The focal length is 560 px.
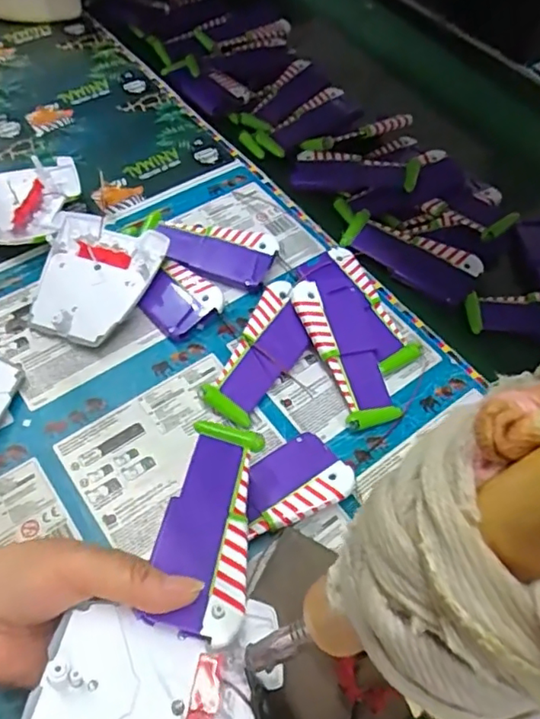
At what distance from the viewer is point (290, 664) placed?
0.29 m

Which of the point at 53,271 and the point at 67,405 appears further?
the point at 53,271

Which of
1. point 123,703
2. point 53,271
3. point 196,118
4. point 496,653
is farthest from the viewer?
point 196,118

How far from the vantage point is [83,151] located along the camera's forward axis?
0.55 metres

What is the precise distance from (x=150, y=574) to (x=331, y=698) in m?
0.12

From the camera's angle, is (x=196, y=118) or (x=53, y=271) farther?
(x=196, y=118)

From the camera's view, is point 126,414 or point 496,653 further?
point 126,414

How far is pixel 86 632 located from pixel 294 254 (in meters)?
0.34

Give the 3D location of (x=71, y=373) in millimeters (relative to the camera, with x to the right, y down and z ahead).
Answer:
(-148, 10, 414)

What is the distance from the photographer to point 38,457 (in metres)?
0.38

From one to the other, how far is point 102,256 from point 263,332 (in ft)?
0.48

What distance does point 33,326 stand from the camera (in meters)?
0.43

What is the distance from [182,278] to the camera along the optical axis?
447mm

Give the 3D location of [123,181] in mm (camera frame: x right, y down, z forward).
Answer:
(-138, -169, 523)

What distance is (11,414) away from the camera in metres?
0.39

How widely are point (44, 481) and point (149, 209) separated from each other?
261mm

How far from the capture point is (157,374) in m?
0.42

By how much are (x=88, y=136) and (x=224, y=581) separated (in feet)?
1.54

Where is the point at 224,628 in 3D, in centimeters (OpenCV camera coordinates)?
(-2.2, 13.1, 27.3)

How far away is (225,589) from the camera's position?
0.28 metres

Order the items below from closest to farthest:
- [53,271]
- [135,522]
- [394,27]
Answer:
[135,522] → [53,271] → [394,27]

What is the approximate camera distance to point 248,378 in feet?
1.35
